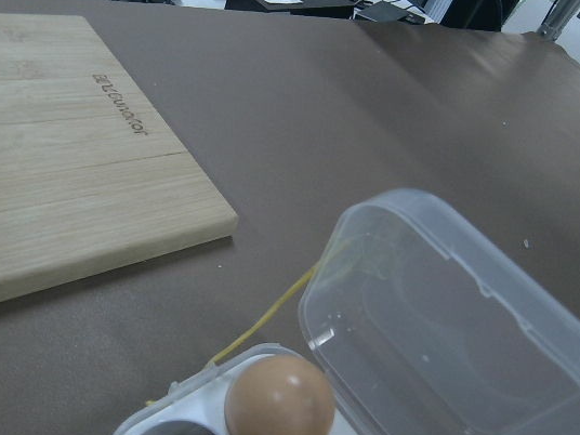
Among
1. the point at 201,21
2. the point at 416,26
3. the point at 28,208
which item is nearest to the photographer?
the point at 28,208

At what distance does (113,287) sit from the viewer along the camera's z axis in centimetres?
25.8

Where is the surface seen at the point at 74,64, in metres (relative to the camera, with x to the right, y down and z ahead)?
(-0.154, -0.110, 0.358)

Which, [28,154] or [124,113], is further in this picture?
[124,113]

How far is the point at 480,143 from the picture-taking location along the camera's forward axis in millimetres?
572

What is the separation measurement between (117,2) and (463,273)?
43.8 cm

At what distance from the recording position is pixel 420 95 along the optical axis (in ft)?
1.99

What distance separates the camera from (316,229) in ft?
1.17

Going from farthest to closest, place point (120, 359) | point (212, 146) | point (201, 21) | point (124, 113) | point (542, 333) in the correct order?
1. point (201, 21)
2. point (212, 146)
3. point (124, 113)
4. point (120, 359)
5. point (542, 333)

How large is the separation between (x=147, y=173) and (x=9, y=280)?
107 mm

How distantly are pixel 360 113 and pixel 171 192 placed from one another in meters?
0.27

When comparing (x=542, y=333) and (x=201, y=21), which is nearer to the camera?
(x=542, y=333)

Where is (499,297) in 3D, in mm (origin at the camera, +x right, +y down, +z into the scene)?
(79, 30, 193)

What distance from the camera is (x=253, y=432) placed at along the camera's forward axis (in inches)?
7.28

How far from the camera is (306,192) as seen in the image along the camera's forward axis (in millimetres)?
384

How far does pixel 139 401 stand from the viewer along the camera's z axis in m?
0.22

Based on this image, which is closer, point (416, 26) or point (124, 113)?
point (124, 113)

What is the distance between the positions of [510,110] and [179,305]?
57.7 cm

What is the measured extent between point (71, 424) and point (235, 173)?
0.21 metres

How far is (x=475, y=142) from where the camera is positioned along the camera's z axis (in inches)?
22.41

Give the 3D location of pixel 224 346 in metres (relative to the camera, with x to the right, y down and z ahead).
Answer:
(-0.034, 0.067, 0.259)

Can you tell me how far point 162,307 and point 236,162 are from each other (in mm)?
148

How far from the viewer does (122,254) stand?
262mm
